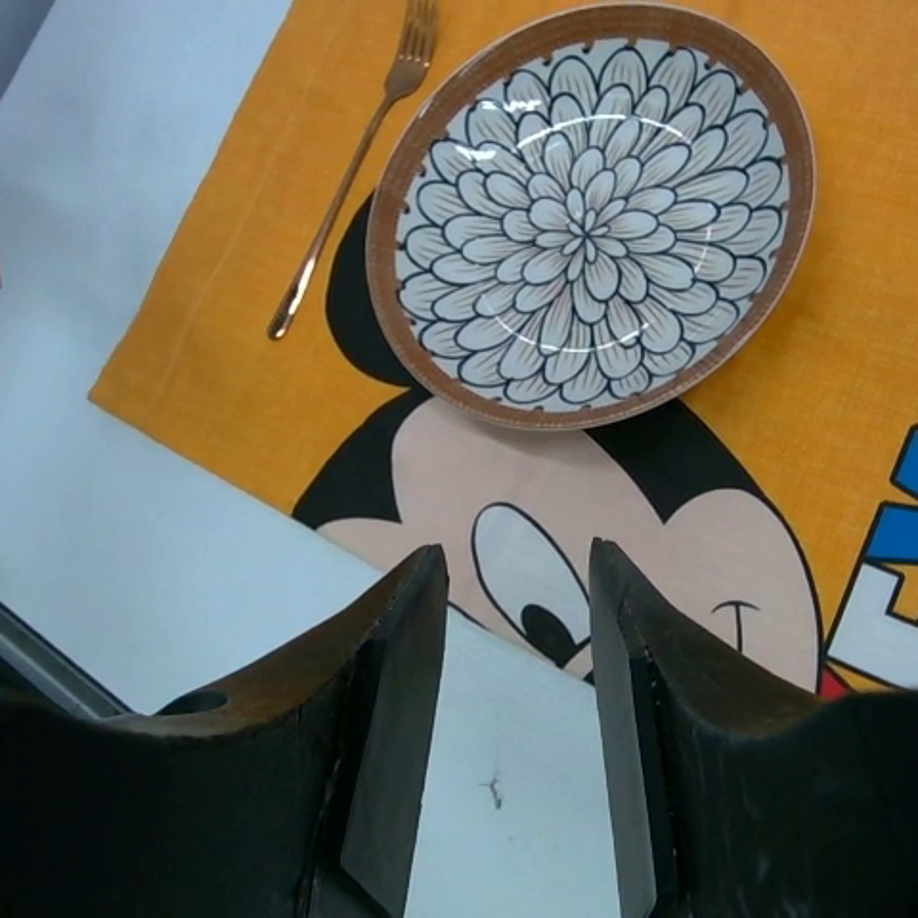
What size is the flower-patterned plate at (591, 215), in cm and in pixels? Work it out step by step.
Real size ≈ 20.2 cm
Opposite edges: (402, 357), (779, 75)
Apparent size = √((779 − 402)² + (357 − 75)²) = 471 px
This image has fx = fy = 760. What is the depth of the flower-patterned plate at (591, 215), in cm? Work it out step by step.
Distance = focal length × real size ÷ apparent size = 760 × 20.2 ÷ 471 = 32.6 cm
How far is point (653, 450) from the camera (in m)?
0.331
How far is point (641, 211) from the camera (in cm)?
35.1
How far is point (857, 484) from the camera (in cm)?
30.1
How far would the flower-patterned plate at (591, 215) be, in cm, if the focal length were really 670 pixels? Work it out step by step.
Distance = focal length × real size ÷ apparent size = 670 × 20.2 ÷ 471 = 28.7 cm
